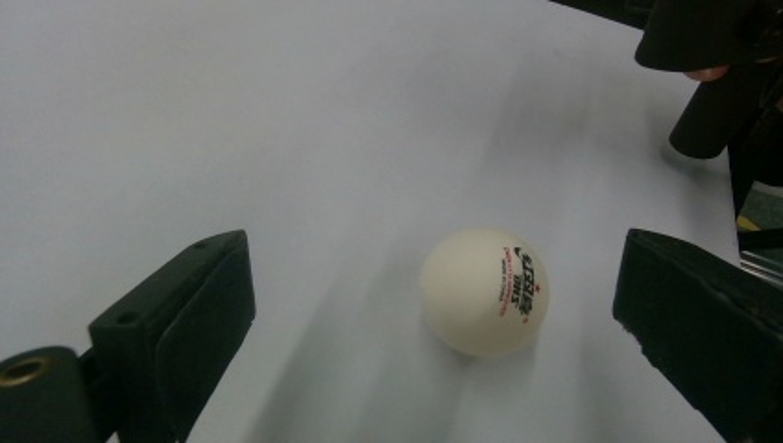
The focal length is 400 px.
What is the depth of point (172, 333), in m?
0.063
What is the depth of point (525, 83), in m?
0.252
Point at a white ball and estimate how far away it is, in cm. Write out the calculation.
Location: (484, 287)
Edge pixels: (483, 229), (483, 355)
Apparent span = 355 - 229 = 126 px
Actual span ≈ 3.7 cm
Distance = focal length × actual span / apparent span = 400 × 3.7 / 126 = 11.7 cm
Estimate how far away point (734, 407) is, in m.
0.063
